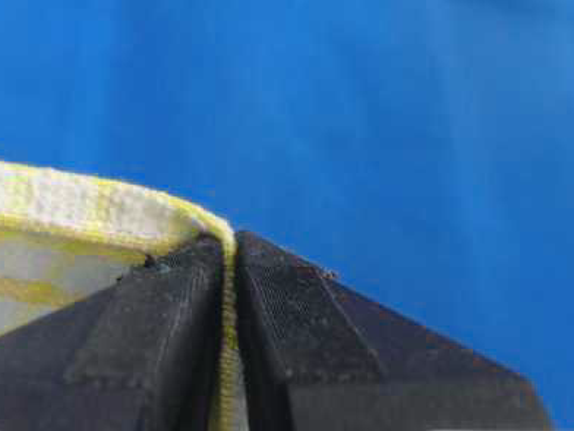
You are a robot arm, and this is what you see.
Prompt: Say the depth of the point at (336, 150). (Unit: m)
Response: Close to 0.328 m.

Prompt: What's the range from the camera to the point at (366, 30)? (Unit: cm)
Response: Looks like 36.5 cm.

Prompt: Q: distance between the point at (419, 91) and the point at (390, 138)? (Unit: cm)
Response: They're about 2.9 cm apart.

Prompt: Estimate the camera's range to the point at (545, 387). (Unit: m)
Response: The depth is 0.111 m.

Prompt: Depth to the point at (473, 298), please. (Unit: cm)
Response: Roughly 13.4 cm from the viewpoint.

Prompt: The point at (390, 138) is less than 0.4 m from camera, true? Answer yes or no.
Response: yes

